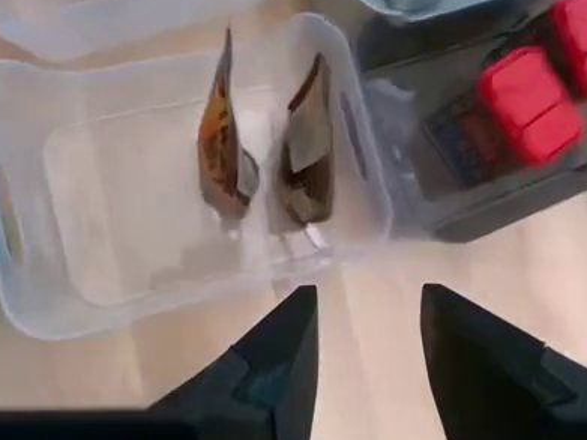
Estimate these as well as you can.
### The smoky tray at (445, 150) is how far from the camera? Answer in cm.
36.4 cm

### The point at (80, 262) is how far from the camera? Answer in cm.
32.4 cm

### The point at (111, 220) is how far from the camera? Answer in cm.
33.0 cm

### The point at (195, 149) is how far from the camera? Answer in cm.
34.2 cm

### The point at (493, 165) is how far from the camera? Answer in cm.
32.3 cm

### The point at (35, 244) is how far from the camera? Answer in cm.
32.1 cm

